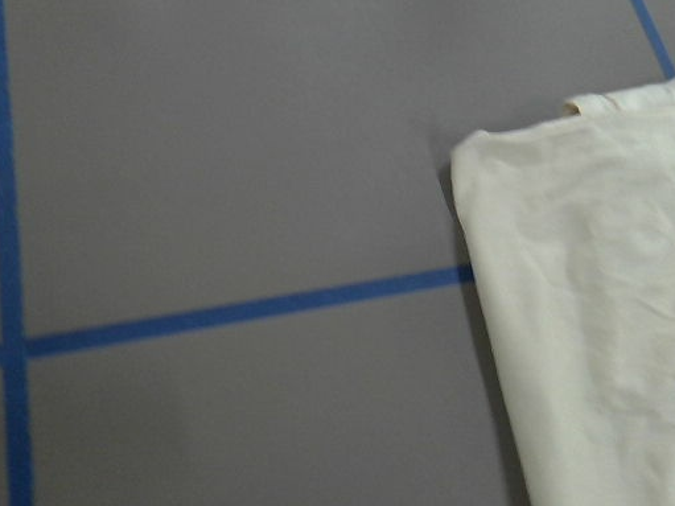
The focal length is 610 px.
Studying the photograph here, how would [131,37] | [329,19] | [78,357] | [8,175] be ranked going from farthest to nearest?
1. [329,19]
2. [131,37]
3. [8,175]
4. [78,357]

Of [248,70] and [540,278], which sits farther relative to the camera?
[248,70]

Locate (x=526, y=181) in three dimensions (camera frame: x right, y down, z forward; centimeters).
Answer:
(10.6, -4.0, 34.4)

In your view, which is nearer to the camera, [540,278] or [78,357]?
[78,357]

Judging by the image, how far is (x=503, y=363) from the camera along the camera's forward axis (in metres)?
0.310

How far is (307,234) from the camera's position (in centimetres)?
32.1

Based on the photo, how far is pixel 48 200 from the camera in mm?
305

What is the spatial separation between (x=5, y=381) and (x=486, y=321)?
23.2cm

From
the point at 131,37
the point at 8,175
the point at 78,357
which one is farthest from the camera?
the point at 131,37

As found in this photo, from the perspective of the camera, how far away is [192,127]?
33.2 centimetres

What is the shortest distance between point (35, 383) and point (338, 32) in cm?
25.5

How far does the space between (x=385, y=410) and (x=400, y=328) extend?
0.042 metres

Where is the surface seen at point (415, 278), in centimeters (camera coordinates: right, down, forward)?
(4.1, 1.3, 32.3)

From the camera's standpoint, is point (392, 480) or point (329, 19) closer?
point (392, 480)

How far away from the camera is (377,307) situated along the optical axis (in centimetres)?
31.4

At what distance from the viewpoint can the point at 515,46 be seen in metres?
0.388

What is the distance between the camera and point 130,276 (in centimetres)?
29.8

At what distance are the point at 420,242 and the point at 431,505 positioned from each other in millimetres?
131

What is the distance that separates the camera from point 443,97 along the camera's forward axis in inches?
14.42

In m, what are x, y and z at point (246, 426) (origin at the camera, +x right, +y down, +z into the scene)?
(-0.042, 0.080, 0.283)

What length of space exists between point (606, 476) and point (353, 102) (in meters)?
0.237

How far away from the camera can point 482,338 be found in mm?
317

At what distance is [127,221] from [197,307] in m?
0.057
